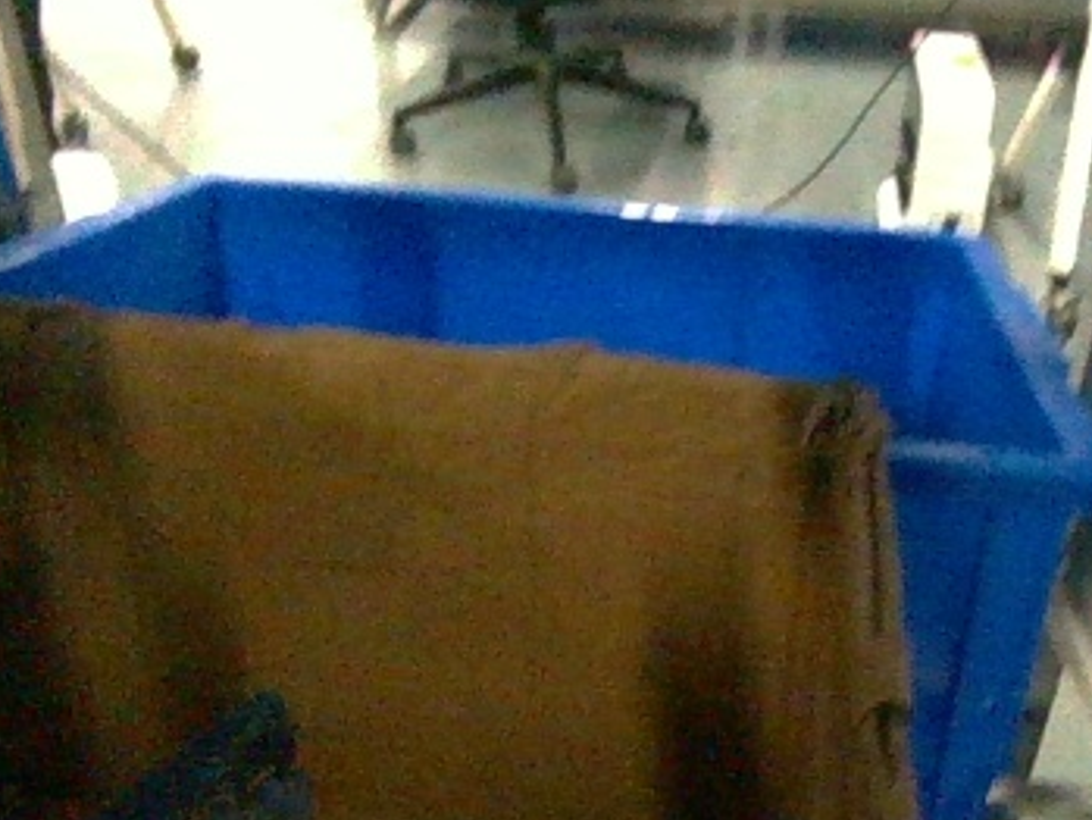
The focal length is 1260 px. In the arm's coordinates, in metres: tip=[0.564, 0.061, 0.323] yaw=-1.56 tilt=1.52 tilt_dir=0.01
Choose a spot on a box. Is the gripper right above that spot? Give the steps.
Box: pixel (474, 624)
Spot straight below the gripper: below the image
Error right in the image ~ -0.086 m
Error up in the image ~ 0.237 m
Image right, in the arm's axes = (cos(yaw), sin(yaw)) = (cos(-1.56), sin(-1.56)) = (0.011, -1.000)
Image up, in the arm's axes = (-sin(yaw), cos(yaw)) = (1.000, 0.011)
Move = error right * image right + error up * image up = -0.086 * (0.011, -1.000) + 0.237 * (1.000, 0.011) = (0.236, 0.089) m
Target = tip + move = (0.564, 0.061) + (0.236, 0.089) = (0.800, 0.150) m
Length of the move = sqrt(0.236**2 + 0.089**2) = 0.252 m
Lined up (within 0.02 m)? 0.252 >= 0.02, so no
